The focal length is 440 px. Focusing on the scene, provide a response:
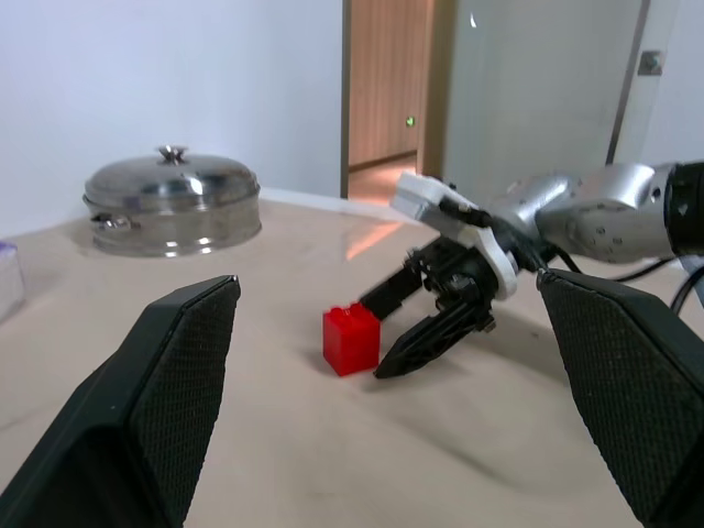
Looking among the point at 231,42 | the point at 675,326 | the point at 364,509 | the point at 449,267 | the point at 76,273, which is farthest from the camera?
the point at 231,42

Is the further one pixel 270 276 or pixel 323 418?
pixel 270 276

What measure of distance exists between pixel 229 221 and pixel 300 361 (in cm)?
29.4

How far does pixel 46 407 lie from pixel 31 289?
216 mm

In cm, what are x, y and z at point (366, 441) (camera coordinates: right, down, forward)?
(0.8, 9.9, 24.1)

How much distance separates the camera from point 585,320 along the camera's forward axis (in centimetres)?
8.4

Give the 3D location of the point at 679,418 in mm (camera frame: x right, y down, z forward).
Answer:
(46, 22, 61)

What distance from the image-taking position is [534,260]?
0.937ft

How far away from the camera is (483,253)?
27.5cm

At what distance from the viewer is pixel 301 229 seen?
2.106ft

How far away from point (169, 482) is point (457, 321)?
0.740ft

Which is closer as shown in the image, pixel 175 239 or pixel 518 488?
pixel 518 488

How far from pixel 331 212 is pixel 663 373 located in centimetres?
68.2

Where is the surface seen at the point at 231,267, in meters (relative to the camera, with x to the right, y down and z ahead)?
(-0.138, 0.004, 0.497)

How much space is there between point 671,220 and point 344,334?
0.199m

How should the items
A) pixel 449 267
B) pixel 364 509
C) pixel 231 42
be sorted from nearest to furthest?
pixel 364 509 → pixel 449 267 → pixel 231 42

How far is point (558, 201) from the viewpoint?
29.0 cm

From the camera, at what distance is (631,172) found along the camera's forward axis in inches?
10.26

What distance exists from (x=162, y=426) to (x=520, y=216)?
27.6 centimetres

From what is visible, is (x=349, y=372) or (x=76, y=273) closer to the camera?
(x=349, y=372)

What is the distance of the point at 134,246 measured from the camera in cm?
50.5

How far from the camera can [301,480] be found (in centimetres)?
21.5

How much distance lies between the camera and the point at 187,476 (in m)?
0.072
